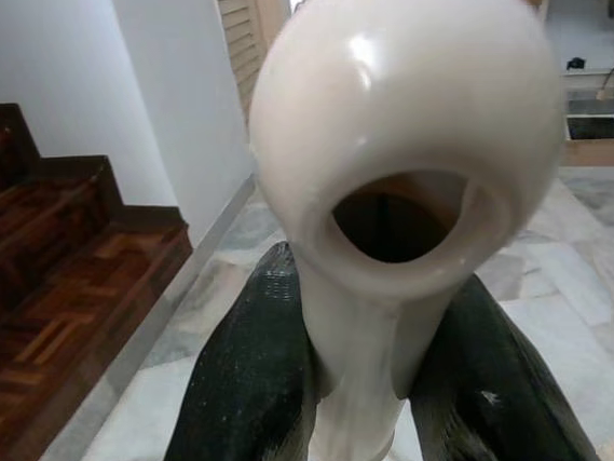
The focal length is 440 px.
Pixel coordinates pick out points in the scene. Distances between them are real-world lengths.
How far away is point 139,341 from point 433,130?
1101 mm

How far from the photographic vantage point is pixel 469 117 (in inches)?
1.81

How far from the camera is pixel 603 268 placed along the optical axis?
3.685 ft

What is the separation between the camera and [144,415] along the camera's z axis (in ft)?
3.06

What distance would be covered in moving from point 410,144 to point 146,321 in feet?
3.65

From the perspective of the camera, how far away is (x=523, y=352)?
0.231 feet

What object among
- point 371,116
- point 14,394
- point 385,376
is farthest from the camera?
point 14,394

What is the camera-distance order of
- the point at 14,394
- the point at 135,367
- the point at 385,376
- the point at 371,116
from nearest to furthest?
the point at 371,116 → the point at 385,376 → the point at 14,394 → the point at 135,367

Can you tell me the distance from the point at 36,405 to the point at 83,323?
180 mm

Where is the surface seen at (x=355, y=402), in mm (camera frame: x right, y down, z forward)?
(9, 30, 77)

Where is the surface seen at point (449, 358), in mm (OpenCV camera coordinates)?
(21, 19, 63)

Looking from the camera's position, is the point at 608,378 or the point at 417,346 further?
the point at 608,378

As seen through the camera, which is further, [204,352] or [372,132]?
[204,352]

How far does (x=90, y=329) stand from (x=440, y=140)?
3.312 feet

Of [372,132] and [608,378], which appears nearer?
[372,132]

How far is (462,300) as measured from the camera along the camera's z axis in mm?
68

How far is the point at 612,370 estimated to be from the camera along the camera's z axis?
2.896 ft

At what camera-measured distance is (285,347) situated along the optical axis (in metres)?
0.06

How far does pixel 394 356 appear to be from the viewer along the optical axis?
0.204ft

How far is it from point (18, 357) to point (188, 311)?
1.288 feet

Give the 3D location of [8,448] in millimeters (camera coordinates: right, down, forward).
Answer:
(-499, 365, 756)

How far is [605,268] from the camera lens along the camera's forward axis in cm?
112.2
